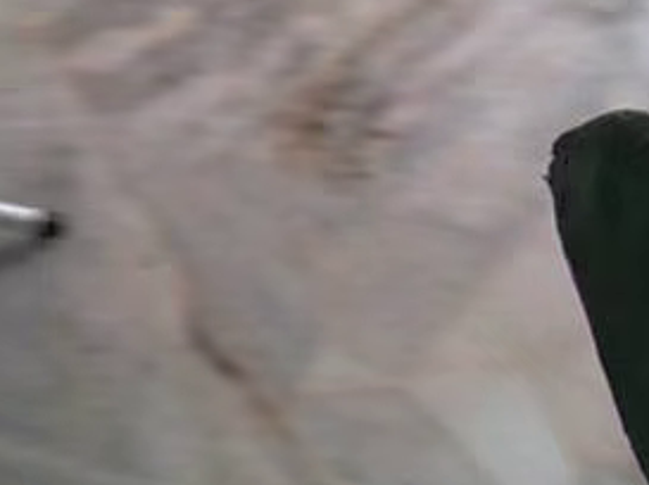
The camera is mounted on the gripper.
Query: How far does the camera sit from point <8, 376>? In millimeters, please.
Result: The camera is 840 mm from point <8, 376>.
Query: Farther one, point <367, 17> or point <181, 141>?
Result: Point <367, 17> is more distant.
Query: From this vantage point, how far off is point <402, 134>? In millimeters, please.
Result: 1064 mm or so.
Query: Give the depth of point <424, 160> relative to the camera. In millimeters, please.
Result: Maybe 1042 mm.
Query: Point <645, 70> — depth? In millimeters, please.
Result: Depth: 1180 mm.
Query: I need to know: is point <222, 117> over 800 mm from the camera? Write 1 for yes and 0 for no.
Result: 1
